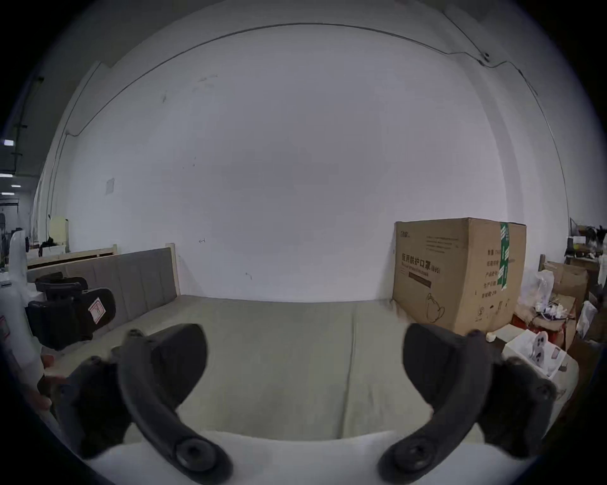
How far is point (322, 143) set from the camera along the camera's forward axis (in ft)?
3.293

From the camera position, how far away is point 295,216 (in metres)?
1.052

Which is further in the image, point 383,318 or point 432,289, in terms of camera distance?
point 383,318

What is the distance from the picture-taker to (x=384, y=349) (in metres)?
0.553

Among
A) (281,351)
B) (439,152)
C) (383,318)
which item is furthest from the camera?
(439,152)

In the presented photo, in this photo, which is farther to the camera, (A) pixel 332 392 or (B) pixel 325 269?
(B) pixel 325 269

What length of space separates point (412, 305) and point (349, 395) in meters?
0.625

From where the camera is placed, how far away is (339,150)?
1.002 metres

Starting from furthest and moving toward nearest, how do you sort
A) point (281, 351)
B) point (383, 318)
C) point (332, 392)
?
point (383, 318) → point (281, 351) → point (332, 392)

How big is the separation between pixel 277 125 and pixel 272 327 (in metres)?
1.181

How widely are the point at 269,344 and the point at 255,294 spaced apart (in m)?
0.511

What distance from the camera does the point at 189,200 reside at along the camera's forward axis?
107.6 cm

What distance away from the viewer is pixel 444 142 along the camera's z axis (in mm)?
941

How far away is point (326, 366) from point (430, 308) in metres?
0.515

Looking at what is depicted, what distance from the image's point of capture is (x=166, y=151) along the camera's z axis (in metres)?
1.054

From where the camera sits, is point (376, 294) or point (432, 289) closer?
point (432, 289)

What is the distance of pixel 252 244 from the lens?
3.539 feet

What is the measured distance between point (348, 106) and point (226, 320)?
1.501 m

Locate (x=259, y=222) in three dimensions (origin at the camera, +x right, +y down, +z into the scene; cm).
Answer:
(-27.0, -12.4, 106.5)

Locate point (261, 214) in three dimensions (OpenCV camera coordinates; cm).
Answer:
(-25.4, -17.3, 106.1)

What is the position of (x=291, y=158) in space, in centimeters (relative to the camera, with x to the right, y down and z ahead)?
(-7.1, -51.6, 102.2)

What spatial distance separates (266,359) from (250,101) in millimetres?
1512

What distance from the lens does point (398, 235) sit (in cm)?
101.6
